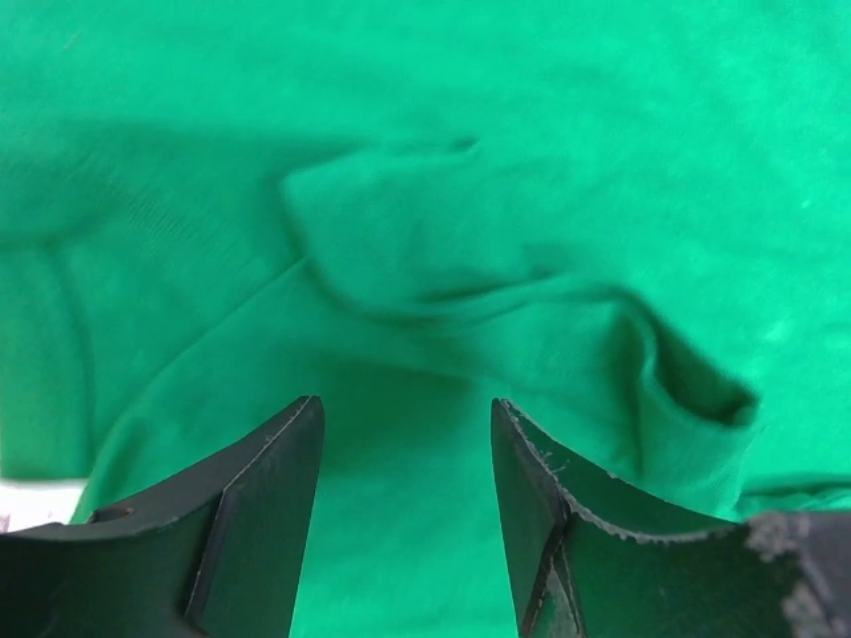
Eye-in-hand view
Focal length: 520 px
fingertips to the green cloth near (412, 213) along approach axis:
0.046m.
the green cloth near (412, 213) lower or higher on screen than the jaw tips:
Higher.
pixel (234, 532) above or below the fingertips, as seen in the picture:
Below.
